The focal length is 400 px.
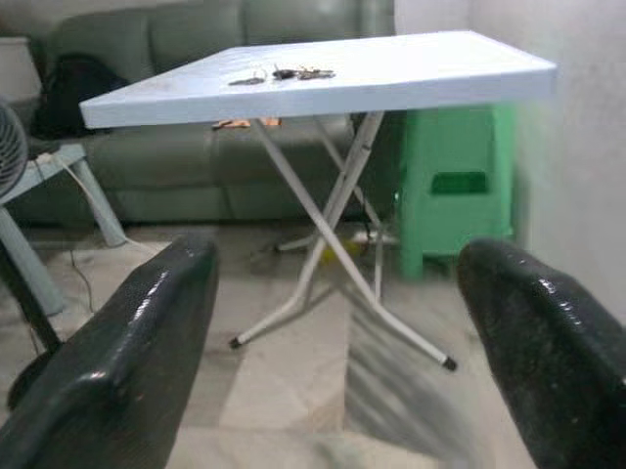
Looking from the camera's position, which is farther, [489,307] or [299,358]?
[299,358]

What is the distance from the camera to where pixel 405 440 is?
2.768 ft

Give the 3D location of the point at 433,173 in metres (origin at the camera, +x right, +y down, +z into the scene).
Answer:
(0.351, -0.154, 1.131)

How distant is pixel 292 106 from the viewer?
61.4 cm

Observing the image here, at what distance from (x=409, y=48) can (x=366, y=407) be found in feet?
2.696

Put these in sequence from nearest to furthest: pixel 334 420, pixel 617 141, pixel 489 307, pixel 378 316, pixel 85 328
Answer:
pixel 85 328, pixel 489 307, pixel 617 141, pixel 334 420, pixel 378 316

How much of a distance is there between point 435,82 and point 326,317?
0.791m

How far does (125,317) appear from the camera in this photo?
0.064 metres

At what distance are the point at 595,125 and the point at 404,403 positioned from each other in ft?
2.347

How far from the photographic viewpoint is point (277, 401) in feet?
3.121

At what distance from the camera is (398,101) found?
588mm

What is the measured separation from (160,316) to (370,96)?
576mm

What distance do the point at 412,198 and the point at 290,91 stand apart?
669mm

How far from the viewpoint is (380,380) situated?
3.184 ft

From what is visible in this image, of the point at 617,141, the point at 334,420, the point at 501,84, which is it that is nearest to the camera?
the point at 501,84

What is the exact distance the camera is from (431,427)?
861 millimetres

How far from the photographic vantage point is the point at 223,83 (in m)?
0.710

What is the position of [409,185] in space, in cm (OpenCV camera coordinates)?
(29.0, -12.4, 117.0)

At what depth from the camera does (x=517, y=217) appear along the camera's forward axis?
1182mm

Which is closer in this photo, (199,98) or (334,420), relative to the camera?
(199,98)

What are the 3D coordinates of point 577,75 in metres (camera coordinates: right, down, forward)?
(0.576, -0.326, 0.850)

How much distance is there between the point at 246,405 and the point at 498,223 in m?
0.860

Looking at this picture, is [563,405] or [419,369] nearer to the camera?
[563,405]
